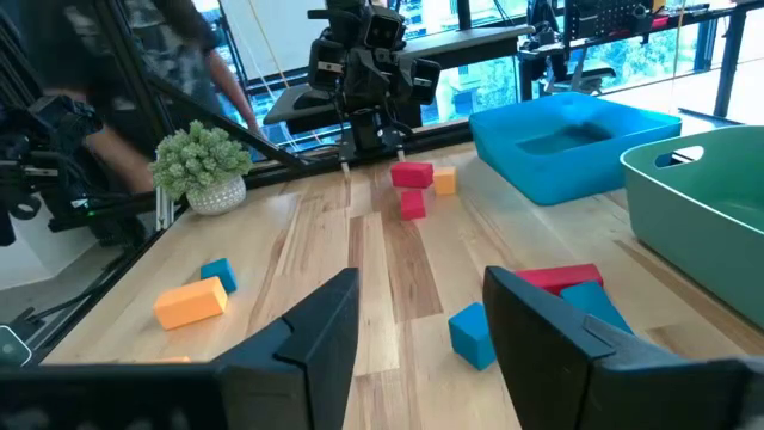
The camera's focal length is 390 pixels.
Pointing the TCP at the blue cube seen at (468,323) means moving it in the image down.
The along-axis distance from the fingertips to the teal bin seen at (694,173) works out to 27.2 centimeters.
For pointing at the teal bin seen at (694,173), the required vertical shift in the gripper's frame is down.
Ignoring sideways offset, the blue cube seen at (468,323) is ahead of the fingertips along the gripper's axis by 13.9 centimeters.
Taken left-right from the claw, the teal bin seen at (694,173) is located 28.8 centimeters right.
